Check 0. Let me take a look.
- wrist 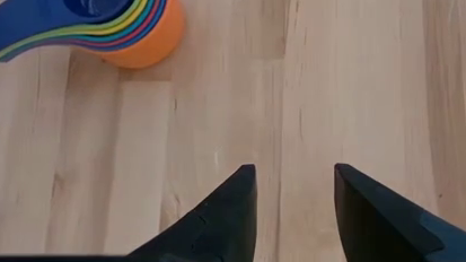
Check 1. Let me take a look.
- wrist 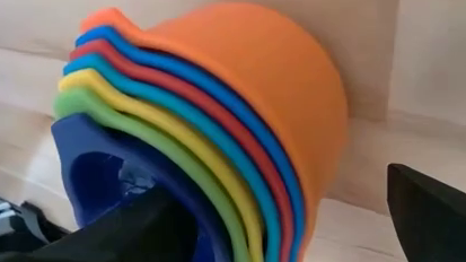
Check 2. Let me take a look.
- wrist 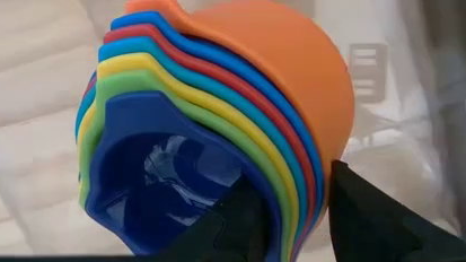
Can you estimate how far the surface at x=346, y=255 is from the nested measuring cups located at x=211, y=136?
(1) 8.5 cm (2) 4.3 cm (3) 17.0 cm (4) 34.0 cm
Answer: 2
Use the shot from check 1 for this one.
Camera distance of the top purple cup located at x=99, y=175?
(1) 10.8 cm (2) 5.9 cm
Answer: 1
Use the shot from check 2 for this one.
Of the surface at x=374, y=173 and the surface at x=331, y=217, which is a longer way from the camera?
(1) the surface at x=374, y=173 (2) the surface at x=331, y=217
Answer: 1
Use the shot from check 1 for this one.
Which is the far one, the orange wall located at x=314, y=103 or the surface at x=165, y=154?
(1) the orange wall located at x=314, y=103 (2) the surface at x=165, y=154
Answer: 1
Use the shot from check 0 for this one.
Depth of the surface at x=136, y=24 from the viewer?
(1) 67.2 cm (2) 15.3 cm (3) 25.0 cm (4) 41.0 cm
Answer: 3
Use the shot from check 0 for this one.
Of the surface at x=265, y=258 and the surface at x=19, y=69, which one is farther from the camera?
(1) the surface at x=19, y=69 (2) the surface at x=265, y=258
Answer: 1
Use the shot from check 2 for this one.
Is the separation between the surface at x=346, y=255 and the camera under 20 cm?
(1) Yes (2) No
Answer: 1
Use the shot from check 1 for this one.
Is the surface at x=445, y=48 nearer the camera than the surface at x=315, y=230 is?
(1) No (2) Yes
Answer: 2
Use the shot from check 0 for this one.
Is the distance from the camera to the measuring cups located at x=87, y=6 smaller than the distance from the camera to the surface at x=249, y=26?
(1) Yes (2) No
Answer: 1
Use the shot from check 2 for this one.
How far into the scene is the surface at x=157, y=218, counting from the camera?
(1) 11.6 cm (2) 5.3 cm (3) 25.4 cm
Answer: 1
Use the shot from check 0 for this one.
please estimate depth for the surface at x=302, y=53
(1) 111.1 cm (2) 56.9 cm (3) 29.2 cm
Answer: 3
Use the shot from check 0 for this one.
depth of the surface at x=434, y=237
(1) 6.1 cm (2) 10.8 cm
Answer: 1
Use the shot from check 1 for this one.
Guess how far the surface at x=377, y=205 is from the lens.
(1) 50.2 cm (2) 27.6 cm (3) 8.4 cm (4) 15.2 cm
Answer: 4
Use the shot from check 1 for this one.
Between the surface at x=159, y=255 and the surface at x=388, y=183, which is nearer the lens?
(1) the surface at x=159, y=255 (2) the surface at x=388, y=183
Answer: 1
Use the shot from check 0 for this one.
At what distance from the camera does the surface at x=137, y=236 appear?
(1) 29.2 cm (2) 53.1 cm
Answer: 1
